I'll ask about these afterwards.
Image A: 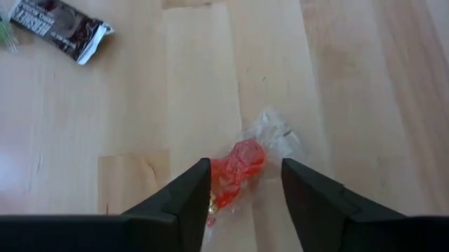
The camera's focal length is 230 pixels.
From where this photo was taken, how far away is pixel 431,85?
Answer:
12.9 cm
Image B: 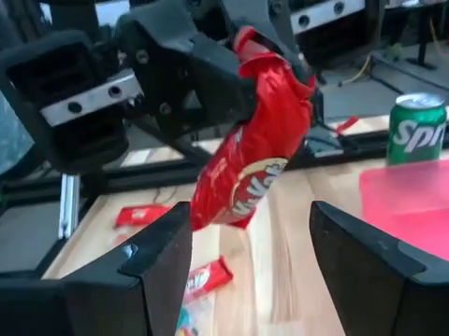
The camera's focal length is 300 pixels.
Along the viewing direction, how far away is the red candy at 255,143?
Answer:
9.1 cm
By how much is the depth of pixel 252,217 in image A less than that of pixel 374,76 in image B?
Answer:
358.5 cm
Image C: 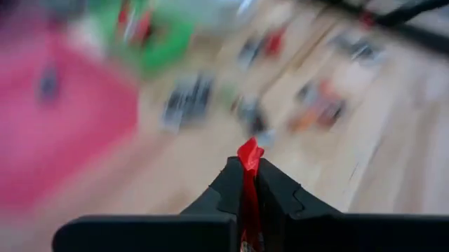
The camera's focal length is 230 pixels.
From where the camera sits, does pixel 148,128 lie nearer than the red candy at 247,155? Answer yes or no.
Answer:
no
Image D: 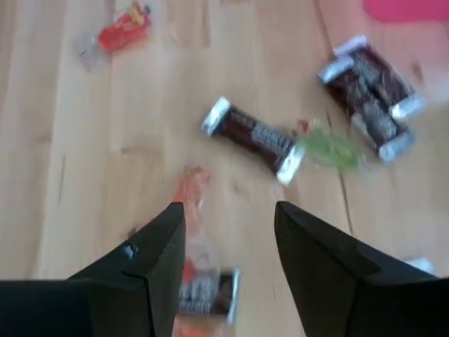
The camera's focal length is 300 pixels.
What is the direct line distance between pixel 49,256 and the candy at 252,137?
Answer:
17.0 cm
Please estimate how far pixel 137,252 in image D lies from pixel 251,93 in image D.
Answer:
20.5 cm
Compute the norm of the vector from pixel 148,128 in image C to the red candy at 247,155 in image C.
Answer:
24.2 cm
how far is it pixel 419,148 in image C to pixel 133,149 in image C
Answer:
41.3 cm
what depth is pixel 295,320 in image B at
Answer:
28.5 cm
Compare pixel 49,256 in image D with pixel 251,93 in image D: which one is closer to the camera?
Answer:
pixel 49,256 in image D
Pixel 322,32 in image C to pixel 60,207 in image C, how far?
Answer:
56.4 cm
